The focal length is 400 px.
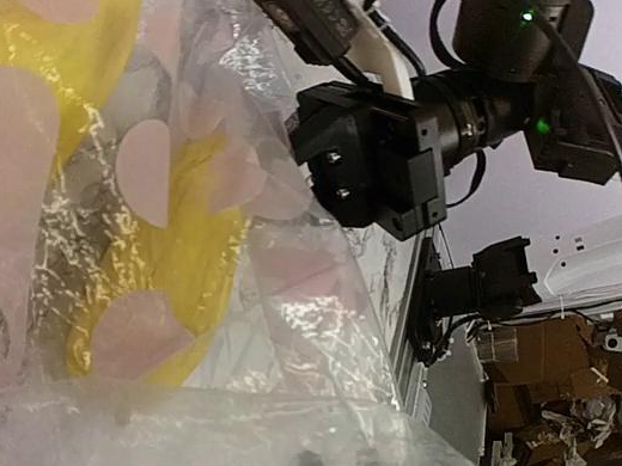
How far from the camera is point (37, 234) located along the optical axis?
0.12m

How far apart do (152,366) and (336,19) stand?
0.547 ft

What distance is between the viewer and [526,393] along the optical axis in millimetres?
2475

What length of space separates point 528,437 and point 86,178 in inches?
141.78

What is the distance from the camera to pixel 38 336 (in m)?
0.12

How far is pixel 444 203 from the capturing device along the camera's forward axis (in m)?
0.20

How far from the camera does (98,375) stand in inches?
5.16

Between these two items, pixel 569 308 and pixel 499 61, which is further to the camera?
pixel 569 308

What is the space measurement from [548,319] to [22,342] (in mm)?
813

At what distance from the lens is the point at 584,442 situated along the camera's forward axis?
255.3cm

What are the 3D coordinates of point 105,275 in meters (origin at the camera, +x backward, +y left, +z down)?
(-0.141, 0.079, 0.015)

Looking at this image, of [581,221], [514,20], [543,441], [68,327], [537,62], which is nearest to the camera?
[68,327]

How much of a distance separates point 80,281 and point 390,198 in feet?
0.49

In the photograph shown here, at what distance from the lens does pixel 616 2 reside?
0.39 meters

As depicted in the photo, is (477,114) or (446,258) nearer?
(477,114)

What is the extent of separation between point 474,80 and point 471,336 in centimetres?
65.1

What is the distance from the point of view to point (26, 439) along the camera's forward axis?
98mm

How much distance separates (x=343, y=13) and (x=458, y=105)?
8.4 cm

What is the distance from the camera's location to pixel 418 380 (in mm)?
422

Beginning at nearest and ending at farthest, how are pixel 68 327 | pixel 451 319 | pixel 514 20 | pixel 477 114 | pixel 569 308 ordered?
pixel 68 327 → pixel 514 20 → pixel 477 114 → pixel 451 319 → pixel 569 308

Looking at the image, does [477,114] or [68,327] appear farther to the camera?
[477,114]

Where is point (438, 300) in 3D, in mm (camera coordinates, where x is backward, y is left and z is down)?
(-485, -160, 84)

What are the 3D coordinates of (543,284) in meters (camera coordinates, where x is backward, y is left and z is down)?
(-0.403, -0.264, 0.057)
